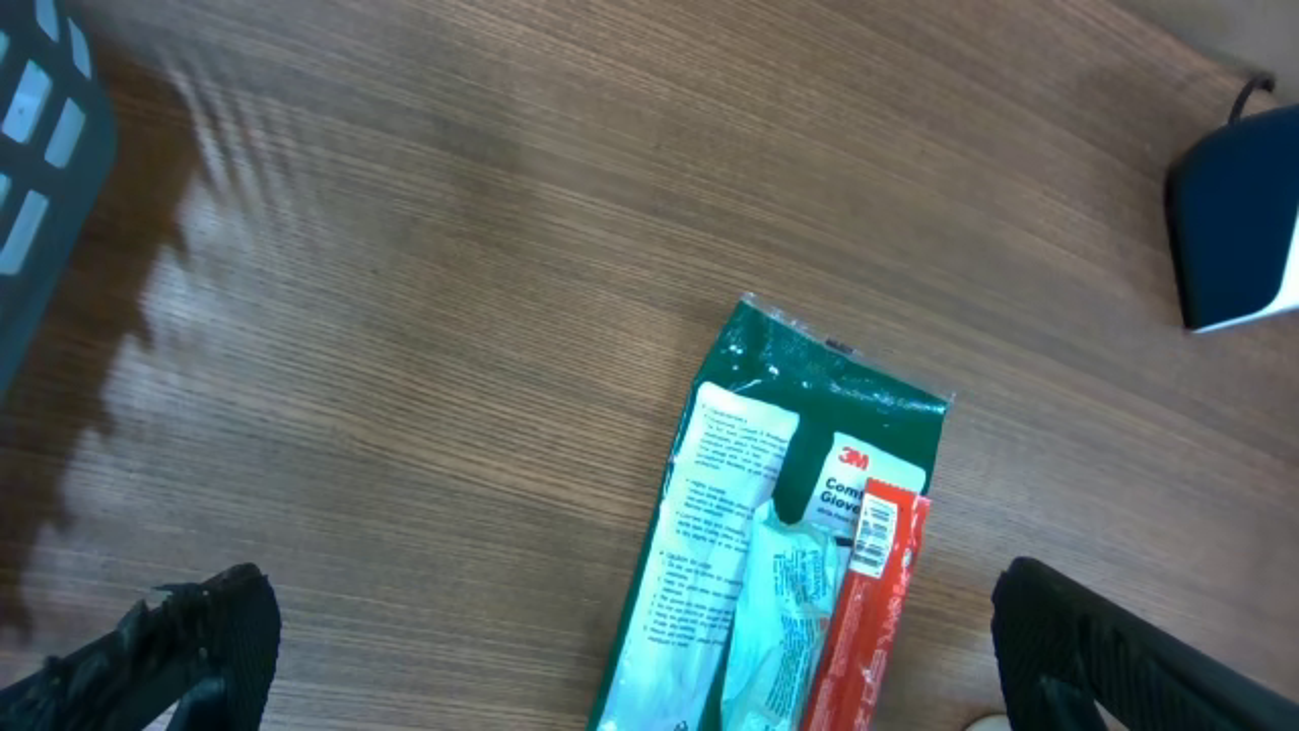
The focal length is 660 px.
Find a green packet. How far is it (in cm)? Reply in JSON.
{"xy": [804, 423], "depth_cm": 31.3}
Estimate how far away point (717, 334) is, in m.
0.32
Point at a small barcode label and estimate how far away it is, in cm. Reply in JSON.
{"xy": [877, 524], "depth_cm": 27.9}
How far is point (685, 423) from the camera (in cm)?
30.2
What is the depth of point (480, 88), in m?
0.29
